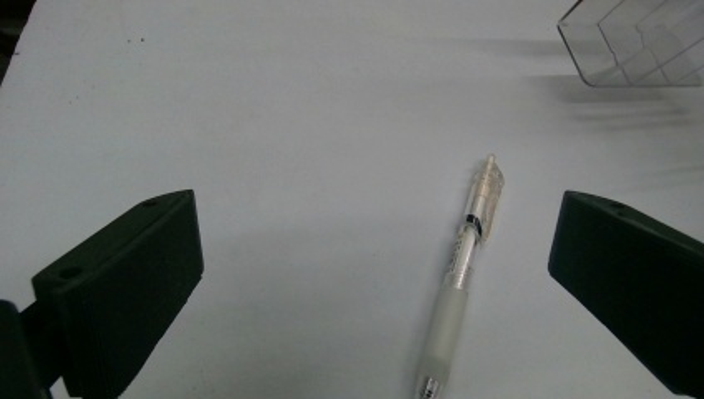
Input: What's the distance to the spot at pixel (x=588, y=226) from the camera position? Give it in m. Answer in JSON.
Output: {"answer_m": 0.08}
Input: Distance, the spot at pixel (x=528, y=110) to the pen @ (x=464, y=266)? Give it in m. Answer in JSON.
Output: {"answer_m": 0.16}
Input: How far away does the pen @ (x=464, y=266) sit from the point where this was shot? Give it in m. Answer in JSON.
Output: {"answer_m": 0.17}
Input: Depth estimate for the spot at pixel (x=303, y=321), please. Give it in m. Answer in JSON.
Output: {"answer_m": 0.15}
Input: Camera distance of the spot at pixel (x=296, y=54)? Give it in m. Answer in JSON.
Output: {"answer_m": 0.25}
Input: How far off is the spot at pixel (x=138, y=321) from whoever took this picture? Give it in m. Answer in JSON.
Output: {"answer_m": 0.06}
